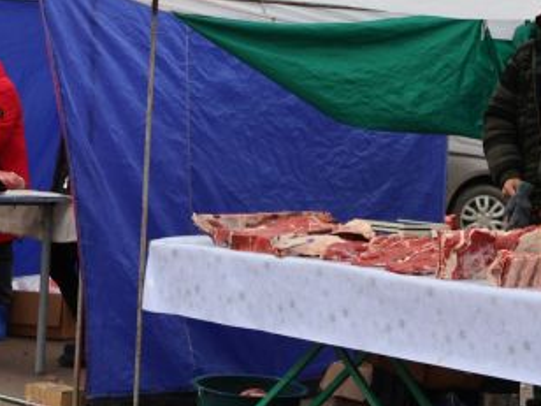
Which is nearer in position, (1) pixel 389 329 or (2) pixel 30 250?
(1) pixel 389 329

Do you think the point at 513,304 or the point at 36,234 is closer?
the point at 513,304

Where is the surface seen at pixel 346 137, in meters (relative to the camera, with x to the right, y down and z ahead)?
(0.43, -0.36, 10.33)

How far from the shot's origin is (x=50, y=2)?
30.4 feet

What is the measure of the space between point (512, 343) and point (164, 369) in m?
3.22

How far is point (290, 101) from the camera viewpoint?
10101 mm

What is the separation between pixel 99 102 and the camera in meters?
9.41

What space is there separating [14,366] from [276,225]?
9.68 ft

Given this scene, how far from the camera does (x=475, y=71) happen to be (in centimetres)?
973

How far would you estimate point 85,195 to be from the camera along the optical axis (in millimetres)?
9334

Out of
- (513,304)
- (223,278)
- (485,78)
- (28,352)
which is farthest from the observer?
(28,352)

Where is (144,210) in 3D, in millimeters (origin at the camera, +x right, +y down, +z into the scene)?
(-592, 34, 8720)

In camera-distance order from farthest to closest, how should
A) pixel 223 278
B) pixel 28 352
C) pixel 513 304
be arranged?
pixel 28 352
pixel 223 278
pixel 513 304

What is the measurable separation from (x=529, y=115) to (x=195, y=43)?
2074 mm

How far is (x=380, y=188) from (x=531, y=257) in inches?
139

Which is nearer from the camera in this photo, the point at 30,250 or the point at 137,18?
the point at 137,18

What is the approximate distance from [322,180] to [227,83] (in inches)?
31.5

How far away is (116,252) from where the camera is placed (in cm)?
948

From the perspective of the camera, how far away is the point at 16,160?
11.6 metres

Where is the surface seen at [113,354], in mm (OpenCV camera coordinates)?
(-806, 775, 9455)

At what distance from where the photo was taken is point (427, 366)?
27.8ft

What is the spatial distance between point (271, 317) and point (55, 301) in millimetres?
4623

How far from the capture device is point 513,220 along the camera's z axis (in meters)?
8.49
